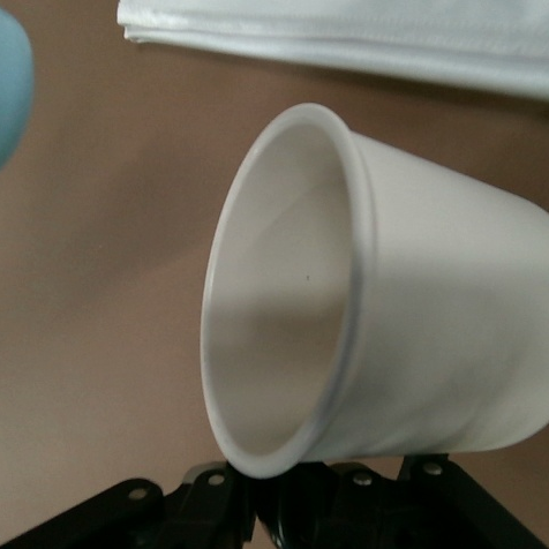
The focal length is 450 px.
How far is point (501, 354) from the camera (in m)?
0.103
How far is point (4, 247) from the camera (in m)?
0.499
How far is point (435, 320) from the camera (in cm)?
9.1
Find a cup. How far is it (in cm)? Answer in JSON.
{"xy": [399, 308], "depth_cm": 8.6}
